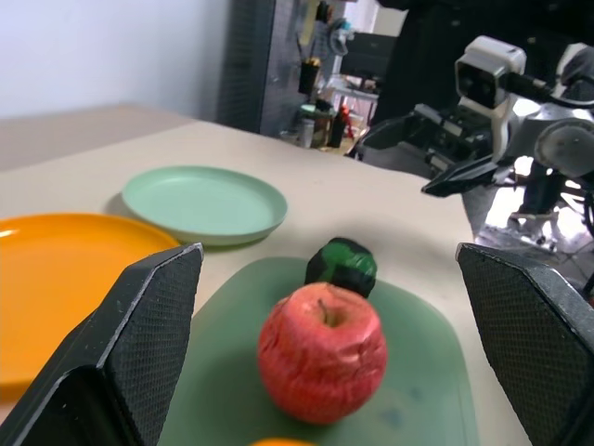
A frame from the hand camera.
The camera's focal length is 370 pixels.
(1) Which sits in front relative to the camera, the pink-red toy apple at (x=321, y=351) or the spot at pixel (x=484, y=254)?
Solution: The spot at pixel (x=484, y=254).
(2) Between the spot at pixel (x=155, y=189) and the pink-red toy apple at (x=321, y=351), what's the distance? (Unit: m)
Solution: 0.346 meters.
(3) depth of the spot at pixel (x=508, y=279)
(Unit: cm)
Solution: 7.7 centimeters.
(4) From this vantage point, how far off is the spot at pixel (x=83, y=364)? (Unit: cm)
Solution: 5.5 centimeters.
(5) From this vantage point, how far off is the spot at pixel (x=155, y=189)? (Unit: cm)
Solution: 45.6 centimeters.
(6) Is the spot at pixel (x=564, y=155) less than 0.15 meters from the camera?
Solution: Nope.
